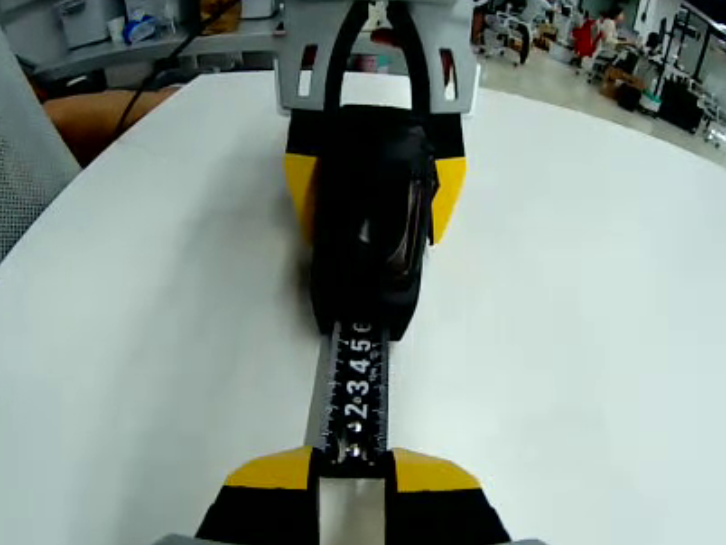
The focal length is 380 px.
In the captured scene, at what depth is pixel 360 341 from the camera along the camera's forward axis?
156 mm

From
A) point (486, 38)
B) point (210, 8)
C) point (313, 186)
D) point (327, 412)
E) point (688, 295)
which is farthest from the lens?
point (486, 38)

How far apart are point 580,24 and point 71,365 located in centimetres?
547.5

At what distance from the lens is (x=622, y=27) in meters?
3.446

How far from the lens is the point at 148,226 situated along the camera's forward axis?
0.726 feet

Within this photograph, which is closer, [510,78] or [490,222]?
[490,222]

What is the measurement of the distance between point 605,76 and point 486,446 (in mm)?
4749

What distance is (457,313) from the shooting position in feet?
0.620

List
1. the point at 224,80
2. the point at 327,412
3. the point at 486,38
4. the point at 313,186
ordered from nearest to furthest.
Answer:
the point at 327,412 → the point at 313,186 → the point at 224,80 → the point at 486,38

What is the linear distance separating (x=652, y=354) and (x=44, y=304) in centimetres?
36.2

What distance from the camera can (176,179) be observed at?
10.28 inches

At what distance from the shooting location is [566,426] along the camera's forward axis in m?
0.145

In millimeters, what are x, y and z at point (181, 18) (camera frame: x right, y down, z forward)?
(-568, -797, 902)

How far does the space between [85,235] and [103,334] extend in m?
0.096

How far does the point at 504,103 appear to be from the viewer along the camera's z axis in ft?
1.407

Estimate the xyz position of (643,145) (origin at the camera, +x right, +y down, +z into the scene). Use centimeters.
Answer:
(41.0, -18.6, 42.3)

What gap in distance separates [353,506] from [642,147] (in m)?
0.564

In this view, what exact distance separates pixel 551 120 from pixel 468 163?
21.4 centimetres

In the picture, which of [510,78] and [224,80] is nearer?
[224,80]

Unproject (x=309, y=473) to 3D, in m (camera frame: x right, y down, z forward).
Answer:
(-0.014, 0.052, 0.089)

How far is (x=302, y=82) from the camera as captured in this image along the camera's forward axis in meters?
0.175

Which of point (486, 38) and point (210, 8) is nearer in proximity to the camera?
point (210, 8)

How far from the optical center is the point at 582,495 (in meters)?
0.122
